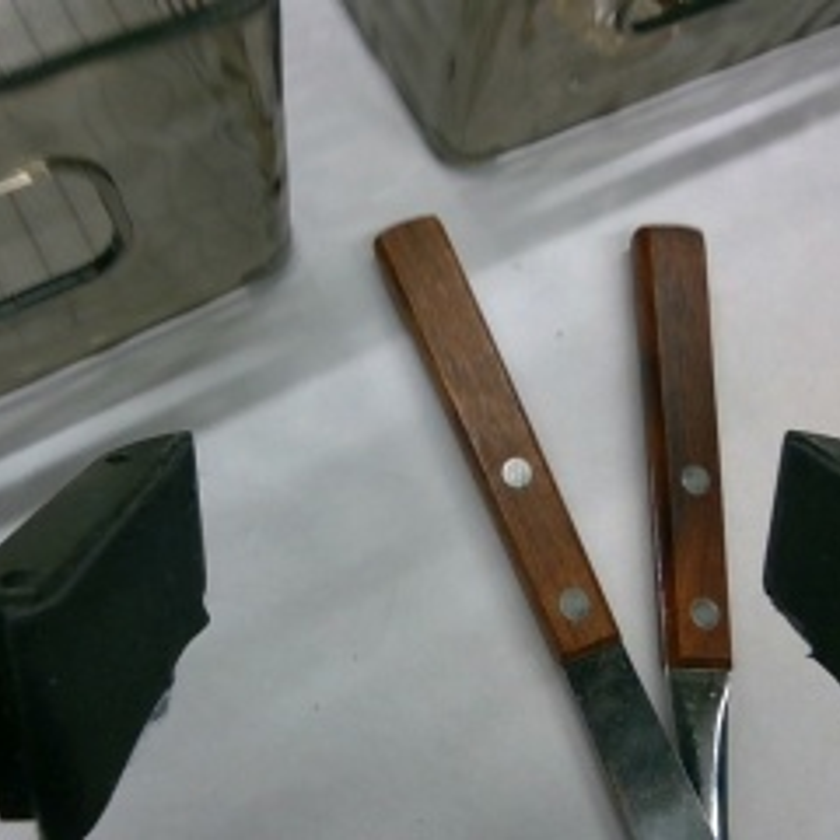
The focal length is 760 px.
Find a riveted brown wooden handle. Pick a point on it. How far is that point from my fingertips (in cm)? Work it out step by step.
Where the fingertips would meet: pixel (496, 464), depth ≈ 11.2 cm
Riveted brown wooden handle: pixel (435, 302), depth ≈ 16.0 cm
Ahead = object depth - fingertip depth = 16.0 - 11.2 = 4.8 cm
Right of the fingertips ≈ -0.8 cm
Down from the fingertips ≈ -3.1 cm
Distance = √(ahead² + right² + down²) = √(4.8² + (-0.8)² + (-3.1)²) = 5.8 cm
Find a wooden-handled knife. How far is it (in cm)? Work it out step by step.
Pixel: (652, 789)
Edge pixels: (510, 550), (571, 523)
Size in pixels = √((571 - 510)² + (550 - 523)²) = 67 px
Actual size ≈ 1.3 cm
Distance = focal length · actual size / size in pixels = 760 · 1.3 / 67 = 14.7 cm
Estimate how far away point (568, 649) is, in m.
0.14
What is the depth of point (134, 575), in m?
0.08
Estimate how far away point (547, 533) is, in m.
0.15
